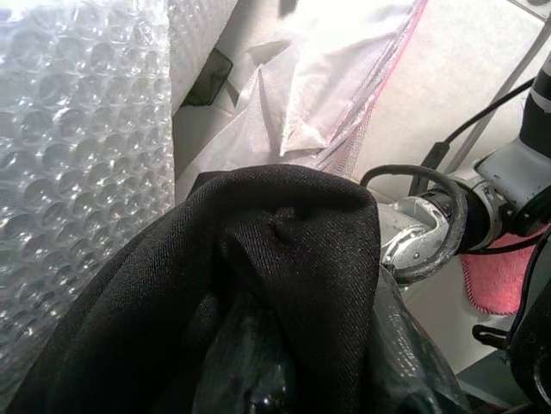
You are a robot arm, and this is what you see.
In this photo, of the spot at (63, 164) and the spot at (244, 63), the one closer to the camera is the spot at (63, 164).
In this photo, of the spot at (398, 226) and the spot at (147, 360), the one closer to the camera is the spot at (147, 360).
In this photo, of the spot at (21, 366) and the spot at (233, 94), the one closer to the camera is the spot at (21, 366).
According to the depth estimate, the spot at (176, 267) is seventy millimetres from the camera.
